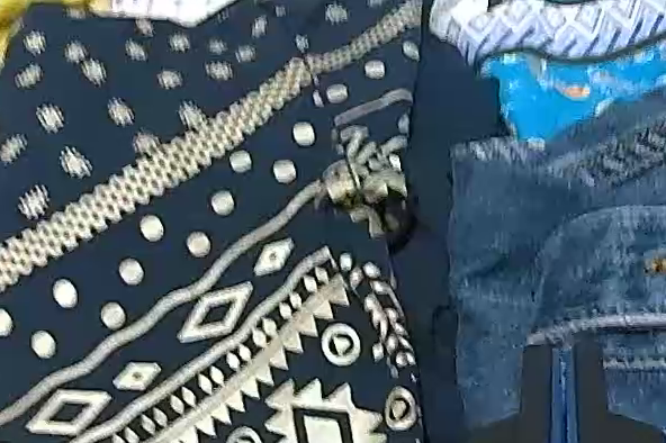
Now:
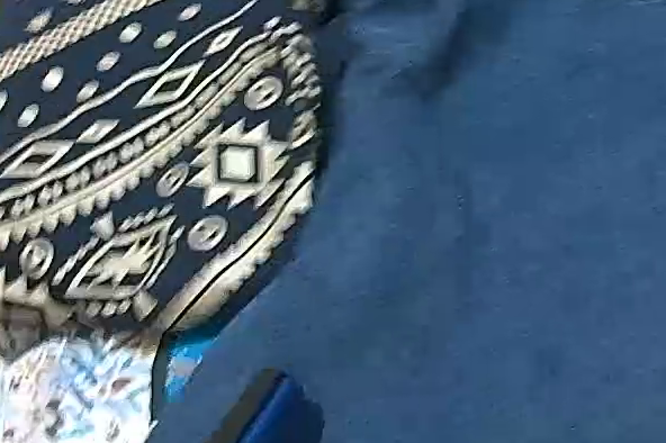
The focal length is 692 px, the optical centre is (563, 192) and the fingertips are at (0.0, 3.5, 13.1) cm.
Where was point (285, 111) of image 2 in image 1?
[371, 374]
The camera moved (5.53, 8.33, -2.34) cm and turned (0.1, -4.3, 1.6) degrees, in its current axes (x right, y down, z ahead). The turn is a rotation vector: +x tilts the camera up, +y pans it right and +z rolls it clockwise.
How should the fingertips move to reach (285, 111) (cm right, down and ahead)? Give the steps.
Match in image 1: (371, 374)
Lens distortion: noticeable, but triangulation still works here
Corrected for the turn = (371, 374) rotated by (-0.1, 4.3, -1.6) degrees = (431, 377)
Disparity in y = 377 - 111 = 266 px
Pixels from centre = 377 - 192 = 185 px
Depth = (focal length * move down - pixels from centre * move ahead) / disparity = (692 * 8.33 - 185 * (-2.34)) / 266 = (5764.36 - (-432.9)) / 266 = 6197.26 / 266 = 23.3 cm
Right of the camera: about -10.0 cm
Down from the camera: about -2.9 cm
From the fingertips = (right, down, depth) - fingertips = (-10.0, -2.9, 23.3) - (0.0, 3.5, 13.1) = (-10.0, -6.4, 10.2) cm
Is that point where the fingertips would close? no
